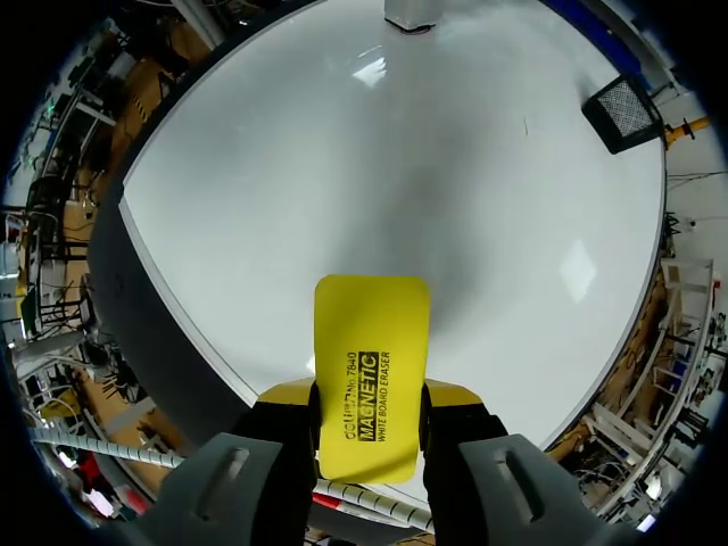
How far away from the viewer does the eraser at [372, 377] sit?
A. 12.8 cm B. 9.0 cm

B

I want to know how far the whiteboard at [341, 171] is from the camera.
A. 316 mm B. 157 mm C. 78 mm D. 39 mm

B

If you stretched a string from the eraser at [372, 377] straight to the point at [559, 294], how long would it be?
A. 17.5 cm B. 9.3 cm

A

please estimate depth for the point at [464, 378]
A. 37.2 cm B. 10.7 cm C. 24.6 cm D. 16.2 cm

D

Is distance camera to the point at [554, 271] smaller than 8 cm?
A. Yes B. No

B

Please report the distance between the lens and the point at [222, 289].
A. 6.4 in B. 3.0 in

A

